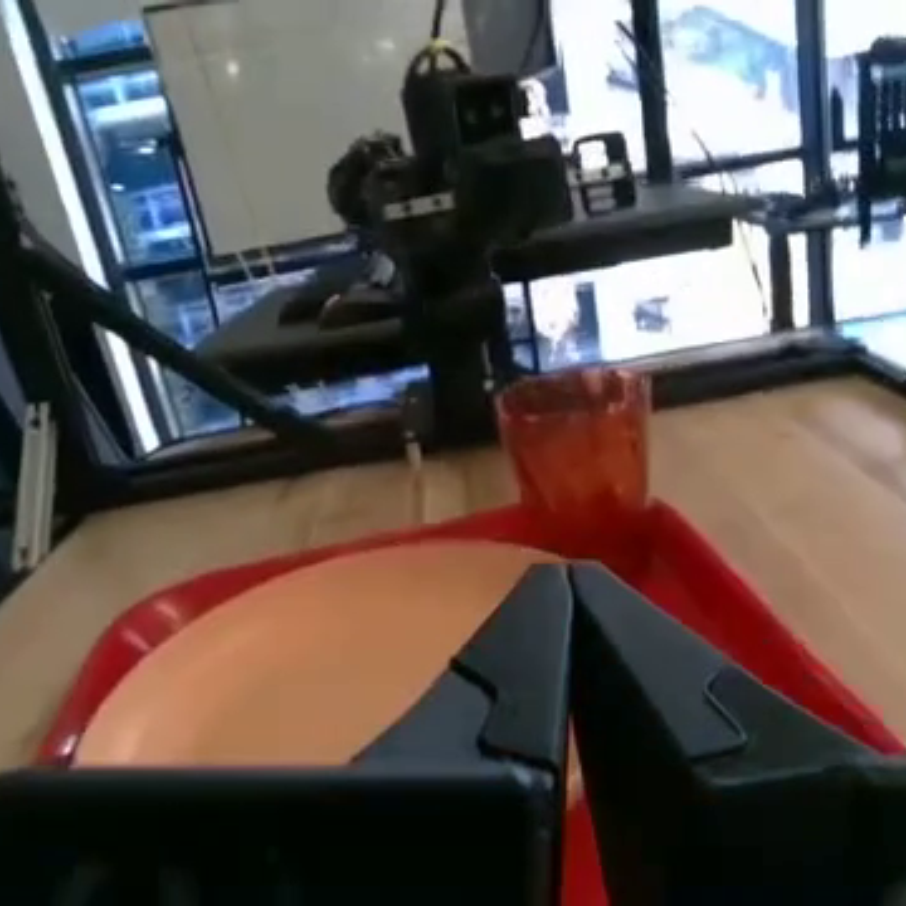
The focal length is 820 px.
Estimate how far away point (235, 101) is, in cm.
323.9
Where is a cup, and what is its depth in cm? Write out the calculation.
Location: (562, 441)
Opposite edges: (515, 470), (648, 473)
Size in the image = sqrt((648 - 515)^2 + (473 - 470)^2) = 133 px
True size ≈ 7.5 cm
Depth = focal length * true size / size in the image = 820 * 7.5 / 133 = 46.2 cm
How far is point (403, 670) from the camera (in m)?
0.427
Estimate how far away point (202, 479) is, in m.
0.765
